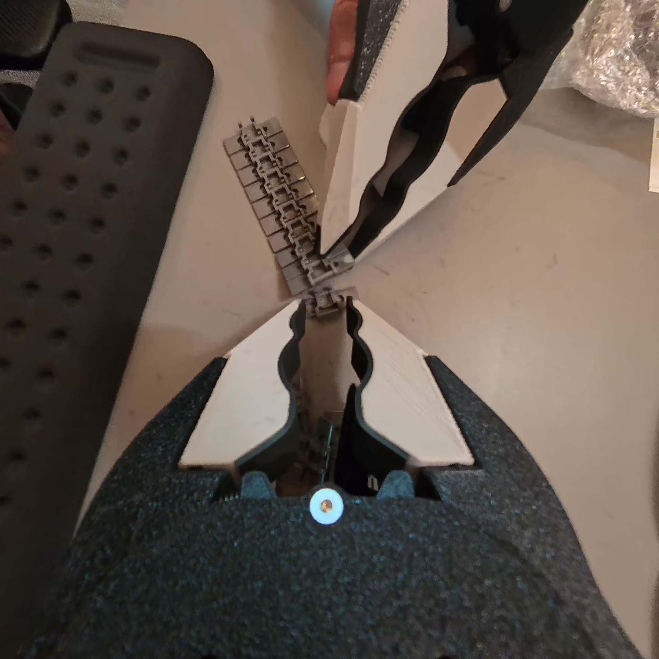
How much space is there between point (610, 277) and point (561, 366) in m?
0.061

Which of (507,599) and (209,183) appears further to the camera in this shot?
(209,183)

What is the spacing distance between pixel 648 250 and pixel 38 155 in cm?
36.1

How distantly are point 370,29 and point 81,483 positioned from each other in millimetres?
246

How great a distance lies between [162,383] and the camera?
0.163 m

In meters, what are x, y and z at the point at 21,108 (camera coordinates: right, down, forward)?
(-0.230, -0.165, 0.207)

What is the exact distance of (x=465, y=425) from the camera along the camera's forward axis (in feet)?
0.233

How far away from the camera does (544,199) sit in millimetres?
169

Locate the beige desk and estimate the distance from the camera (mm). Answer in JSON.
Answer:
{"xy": [499, 285], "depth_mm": 164}

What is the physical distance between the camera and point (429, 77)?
0.107 meters

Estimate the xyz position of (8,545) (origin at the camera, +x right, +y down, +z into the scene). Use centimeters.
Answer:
(-15.8, 10.7, 13.6)

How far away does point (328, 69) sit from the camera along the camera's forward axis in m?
0.124

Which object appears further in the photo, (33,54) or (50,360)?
(33,54)

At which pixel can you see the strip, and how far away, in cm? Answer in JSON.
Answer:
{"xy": [274, 199], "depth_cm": 17.4}

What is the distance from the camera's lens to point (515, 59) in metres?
0.114

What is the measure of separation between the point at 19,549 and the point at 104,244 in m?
0.160

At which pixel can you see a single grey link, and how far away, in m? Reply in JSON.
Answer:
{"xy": [322, 303], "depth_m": 0.165}

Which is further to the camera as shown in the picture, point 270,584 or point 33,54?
point 33,54

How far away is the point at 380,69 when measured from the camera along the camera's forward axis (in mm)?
99

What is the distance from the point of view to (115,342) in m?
0.158
